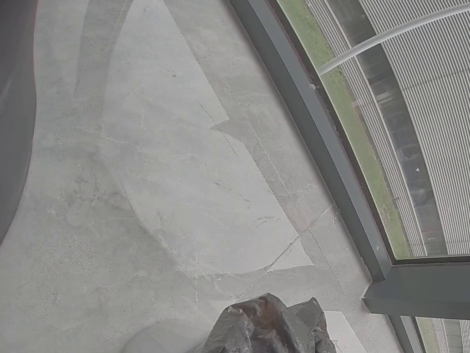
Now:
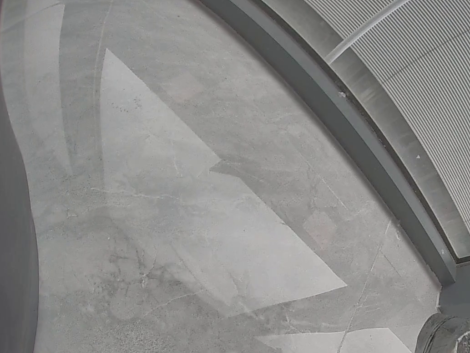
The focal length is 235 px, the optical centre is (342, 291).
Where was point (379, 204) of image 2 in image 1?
[322, 189]
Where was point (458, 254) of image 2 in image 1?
[397, 255]
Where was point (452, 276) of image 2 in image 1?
[382, 273]
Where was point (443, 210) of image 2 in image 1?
[384, 209]
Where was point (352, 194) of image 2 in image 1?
[295, 174]
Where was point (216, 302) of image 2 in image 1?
[142, 230]
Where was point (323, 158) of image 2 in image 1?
[275, 138]
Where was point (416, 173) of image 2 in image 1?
[363, 169]
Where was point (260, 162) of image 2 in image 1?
[213, 130]
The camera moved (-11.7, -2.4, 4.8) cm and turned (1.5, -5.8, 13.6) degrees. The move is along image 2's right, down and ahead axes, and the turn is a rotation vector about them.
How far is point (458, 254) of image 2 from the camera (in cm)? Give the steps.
Same point in image 1: (397, 255)
Lens distortion: too large to triangulate
Estimated depth ≈ 55.8 cm
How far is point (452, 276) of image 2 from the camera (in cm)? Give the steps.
Same point in image 1: (382, 273)
Lens distortion: too large to triangulate
Estimated depth ≈ 55.5 cm
